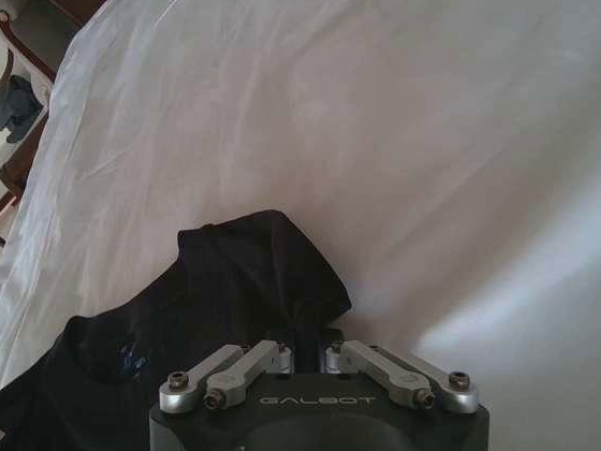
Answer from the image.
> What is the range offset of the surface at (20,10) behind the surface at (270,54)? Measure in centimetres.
About 186.6 cm.
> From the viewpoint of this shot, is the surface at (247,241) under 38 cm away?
Yes.
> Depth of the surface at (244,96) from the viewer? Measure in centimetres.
About 36.6 cm.
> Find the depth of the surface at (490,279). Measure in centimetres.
About 17.5 cm.
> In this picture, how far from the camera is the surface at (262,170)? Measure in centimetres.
About 30.4 cm.
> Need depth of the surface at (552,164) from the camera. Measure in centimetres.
About 18.2 cm.
